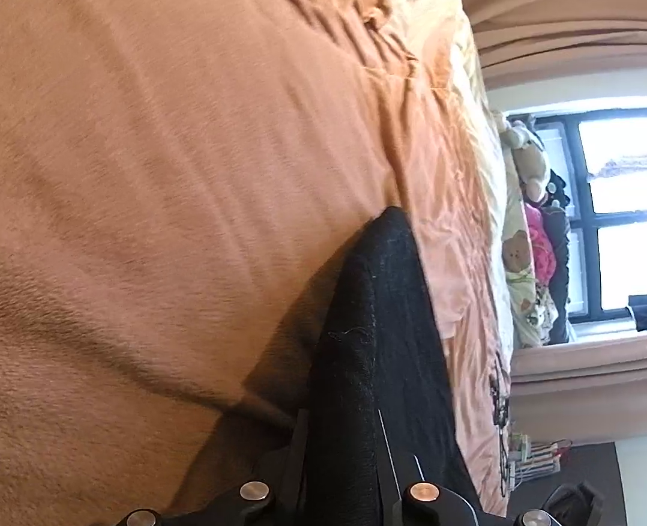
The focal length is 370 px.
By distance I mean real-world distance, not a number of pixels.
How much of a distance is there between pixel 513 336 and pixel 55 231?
2007mm

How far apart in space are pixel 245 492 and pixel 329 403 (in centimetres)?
3.8

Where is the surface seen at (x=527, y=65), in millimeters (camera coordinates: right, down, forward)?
(815, -860, 1204)

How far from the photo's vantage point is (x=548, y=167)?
4.809 ft

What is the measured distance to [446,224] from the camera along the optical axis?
0.532m

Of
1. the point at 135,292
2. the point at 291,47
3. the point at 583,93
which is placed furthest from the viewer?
the point at 583,93

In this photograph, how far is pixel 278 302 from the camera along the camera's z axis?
0.168 m

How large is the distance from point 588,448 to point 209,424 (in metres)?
2.492

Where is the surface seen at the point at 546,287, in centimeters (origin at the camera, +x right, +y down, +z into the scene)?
(116.1, 8.8, 168.0)

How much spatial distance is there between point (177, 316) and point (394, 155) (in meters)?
0.306

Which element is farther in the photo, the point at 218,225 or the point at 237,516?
the point at 218,225

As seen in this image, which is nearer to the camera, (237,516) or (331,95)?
(237,516)

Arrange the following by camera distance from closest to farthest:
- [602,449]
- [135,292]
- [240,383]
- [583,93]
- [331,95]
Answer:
[135,292]
[240,383]
[331,95]
[583,93]
[602,449]

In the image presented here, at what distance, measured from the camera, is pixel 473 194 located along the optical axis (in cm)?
88.1

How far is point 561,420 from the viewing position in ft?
5.252

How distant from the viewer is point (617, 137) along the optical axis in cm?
175.3

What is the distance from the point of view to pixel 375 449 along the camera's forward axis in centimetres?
8.8

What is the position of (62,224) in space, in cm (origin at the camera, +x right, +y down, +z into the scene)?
(-7.0, -1.3, 8.2)

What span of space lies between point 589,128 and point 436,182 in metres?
2.219

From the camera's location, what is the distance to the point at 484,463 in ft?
1.998

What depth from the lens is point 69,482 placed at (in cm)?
6.7

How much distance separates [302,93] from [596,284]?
8.911ft

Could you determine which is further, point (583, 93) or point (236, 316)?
point (583, 93)
